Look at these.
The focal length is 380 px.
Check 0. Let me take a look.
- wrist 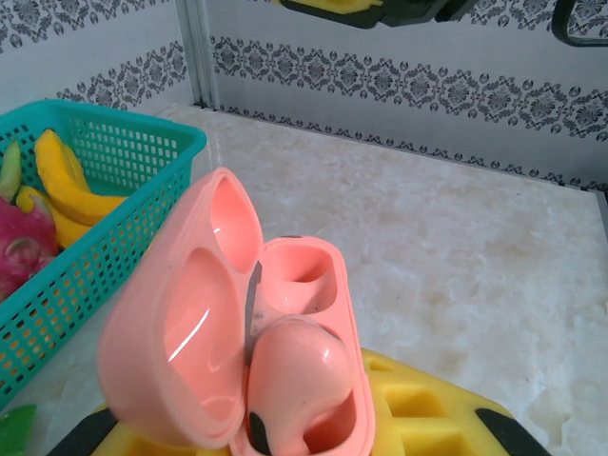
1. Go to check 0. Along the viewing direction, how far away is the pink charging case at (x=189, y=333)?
about 5.8 centimetres
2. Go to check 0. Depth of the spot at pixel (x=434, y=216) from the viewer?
about 47.4 centimetres
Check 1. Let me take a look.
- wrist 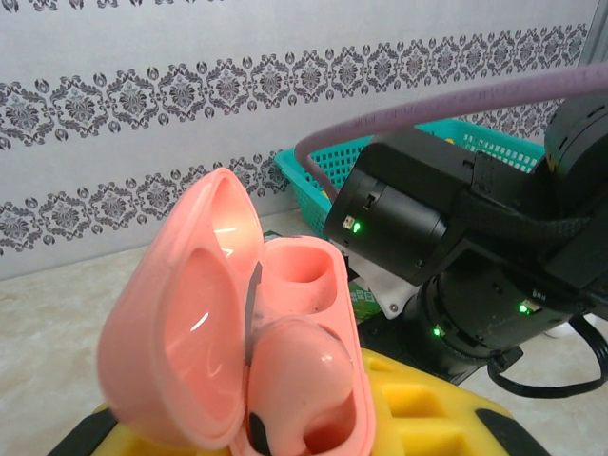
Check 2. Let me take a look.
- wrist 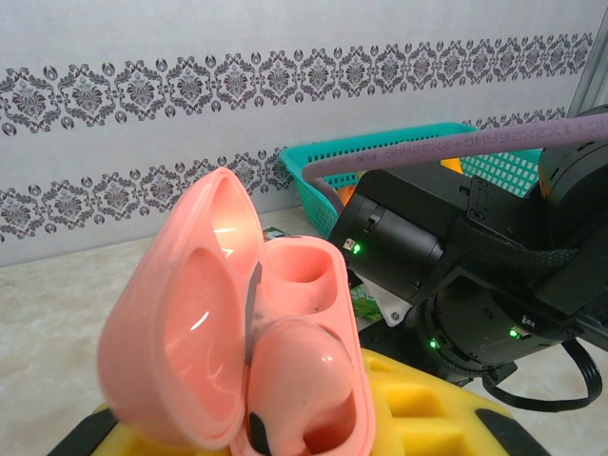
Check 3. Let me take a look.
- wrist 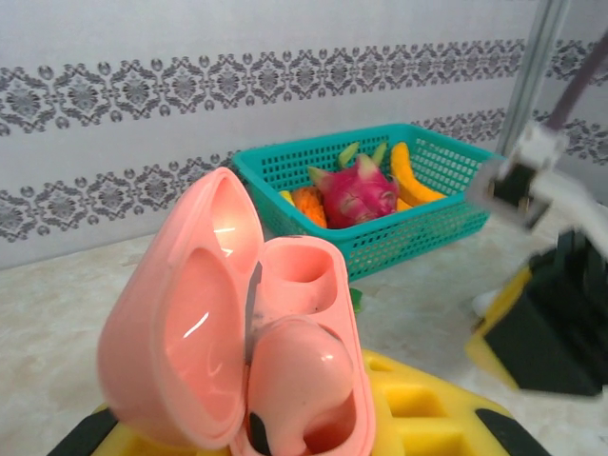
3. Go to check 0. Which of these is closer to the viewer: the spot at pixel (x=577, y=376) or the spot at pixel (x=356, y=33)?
the spot at pixel (x=577, y=376)
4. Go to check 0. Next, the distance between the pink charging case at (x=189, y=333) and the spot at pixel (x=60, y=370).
about 33.9 centimetres
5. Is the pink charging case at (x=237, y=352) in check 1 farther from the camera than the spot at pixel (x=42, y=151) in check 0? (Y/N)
N
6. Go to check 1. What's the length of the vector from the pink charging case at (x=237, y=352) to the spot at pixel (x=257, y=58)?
about 49.6 centimetres
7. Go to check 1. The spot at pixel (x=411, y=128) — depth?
about 19.1 centimetres
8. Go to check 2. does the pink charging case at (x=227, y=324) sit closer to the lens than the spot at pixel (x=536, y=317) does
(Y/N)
Y
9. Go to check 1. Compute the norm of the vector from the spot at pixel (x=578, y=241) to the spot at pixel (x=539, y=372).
about 27.4 centimetres
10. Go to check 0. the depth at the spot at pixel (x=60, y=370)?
about 31.5 centimetres
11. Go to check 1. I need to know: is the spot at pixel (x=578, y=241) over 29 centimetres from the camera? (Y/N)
N
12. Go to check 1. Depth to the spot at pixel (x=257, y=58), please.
about 49.1 centimetres
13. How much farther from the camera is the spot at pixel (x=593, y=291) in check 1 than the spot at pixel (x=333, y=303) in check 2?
8.1 centimetres
